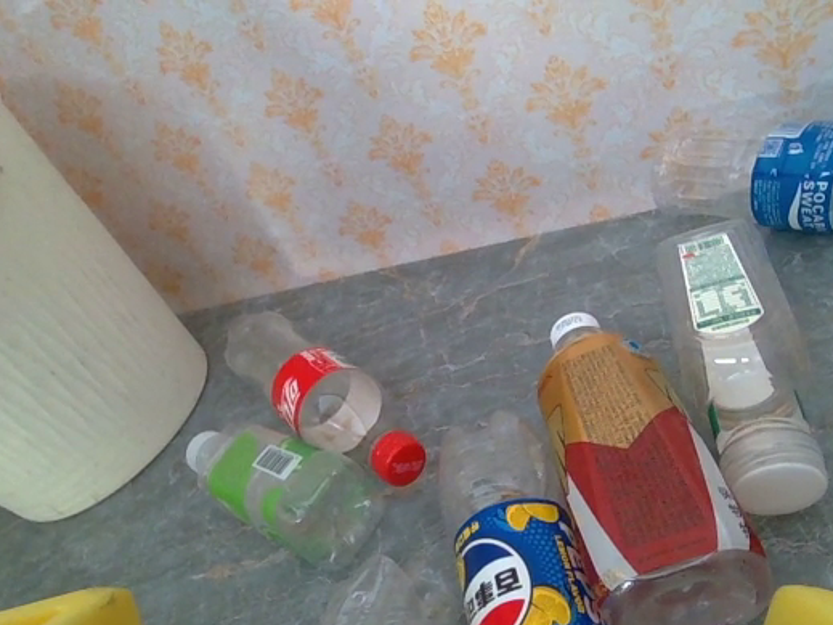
### Along the horizontal axis, does the blue-labelled bottle at (532,619) sit right of the gripper?
Yes

### Would a straight-line move of 30 cm from the gripper's fingertips be too short to reach the big brown-and-red bottle at (644,482)?
No

### Based on this camera view, which vertical direction (up or down) moves the gripper toward the blue-labelled bottle at (532,619)?
Down

